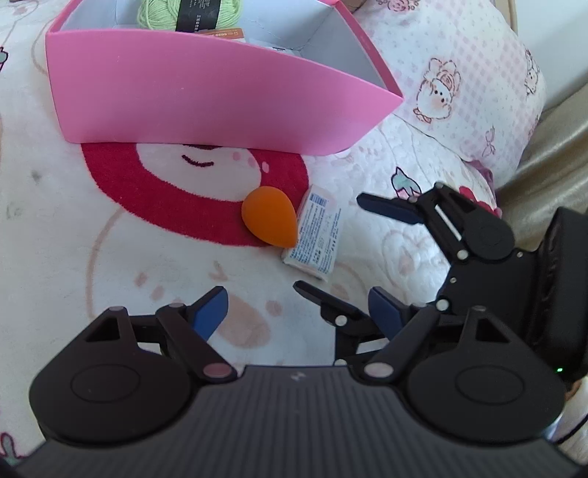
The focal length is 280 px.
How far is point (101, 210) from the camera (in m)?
0.158
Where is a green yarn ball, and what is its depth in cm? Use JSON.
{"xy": [156, 14], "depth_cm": 18.4}
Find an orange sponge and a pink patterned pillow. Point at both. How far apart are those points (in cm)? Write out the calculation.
Orange sponge: at (268, 213), depth ~ 20.5 cm
Pink patterned pillow: at (472, 85), depth ~ 41.3 cm
Difference across the image ~ 46.6 cm
Depth difference = 41.3 - 20.5 = 20.8 cm
Straight-line distance = sqrt(difference across the image**2 + depth difference**2) = sqrt(46.6**2 + 20.8**2) = 51.0 cm
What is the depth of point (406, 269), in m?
0.289
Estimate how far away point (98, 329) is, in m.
0.068
